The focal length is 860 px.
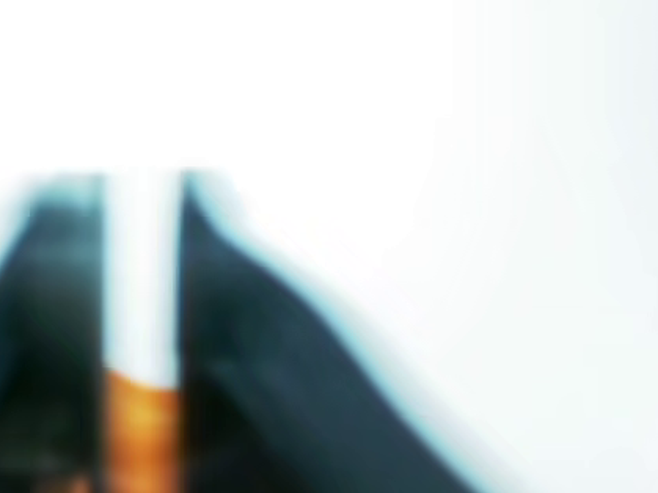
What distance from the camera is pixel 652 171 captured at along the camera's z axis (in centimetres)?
30.3

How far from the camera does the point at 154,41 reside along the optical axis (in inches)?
12.12

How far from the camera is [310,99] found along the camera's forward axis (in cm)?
30.4

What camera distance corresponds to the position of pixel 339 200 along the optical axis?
28.9 centimetres

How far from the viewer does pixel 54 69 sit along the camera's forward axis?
0.982ft

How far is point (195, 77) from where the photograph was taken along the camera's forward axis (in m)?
0.303

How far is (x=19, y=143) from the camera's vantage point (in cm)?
28.6

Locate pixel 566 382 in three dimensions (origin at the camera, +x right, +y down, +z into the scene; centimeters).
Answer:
(6.6, 4.0, 27.3)

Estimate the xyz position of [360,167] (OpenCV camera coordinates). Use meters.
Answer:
(0.008, -0.026, 0.295)

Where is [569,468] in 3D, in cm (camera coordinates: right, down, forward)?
(6.5, 6.3, 26.3)

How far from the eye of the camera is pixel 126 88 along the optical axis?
0.299m

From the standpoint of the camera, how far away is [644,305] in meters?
0.285
